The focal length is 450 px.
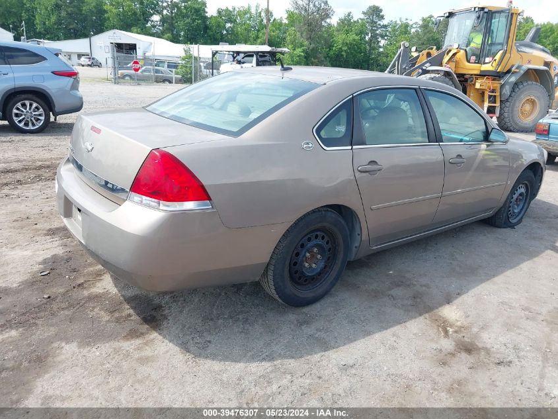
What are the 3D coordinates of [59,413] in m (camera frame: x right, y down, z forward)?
(-1.09, 1.01, 2.22)

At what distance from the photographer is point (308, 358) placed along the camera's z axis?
273cm

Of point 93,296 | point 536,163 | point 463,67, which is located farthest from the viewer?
point 463,67

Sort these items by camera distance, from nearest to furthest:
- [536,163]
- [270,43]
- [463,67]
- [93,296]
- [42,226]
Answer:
[93,296] → [42,226] → [536,163] → [463,67] → [270,43]

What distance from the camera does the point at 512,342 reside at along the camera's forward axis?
302 cm

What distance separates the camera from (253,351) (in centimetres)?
277

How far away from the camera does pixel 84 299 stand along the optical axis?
3194 mm

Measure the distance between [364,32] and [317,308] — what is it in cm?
6659

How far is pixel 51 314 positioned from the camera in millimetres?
2995

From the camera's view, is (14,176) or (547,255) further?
(14,176)

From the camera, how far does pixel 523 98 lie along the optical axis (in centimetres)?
1296

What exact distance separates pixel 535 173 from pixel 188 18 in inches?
3265

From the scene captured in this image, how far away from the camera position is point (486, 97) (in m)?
12.7

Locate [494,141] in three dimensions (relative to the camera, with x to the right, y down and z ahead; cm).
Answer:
(215, -68, 446)

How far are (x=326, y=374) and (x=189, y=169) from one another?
1418 mm

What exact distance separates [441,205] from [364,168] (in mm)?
1145

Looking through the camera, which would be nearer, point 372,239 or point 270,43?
point 372,239

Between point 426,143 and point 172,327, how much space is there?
2504 mm

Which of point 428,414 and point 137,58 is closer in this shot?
point 428,414

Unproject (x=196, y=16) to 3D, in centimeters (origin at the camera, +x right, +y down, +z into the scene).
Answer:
(-1451, -3403, 7874)

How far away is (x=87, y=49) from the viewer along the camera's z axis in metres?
70.4

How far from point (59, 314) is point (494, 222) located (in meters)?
4.52

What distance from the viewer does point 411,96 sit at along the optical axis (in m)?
3.79
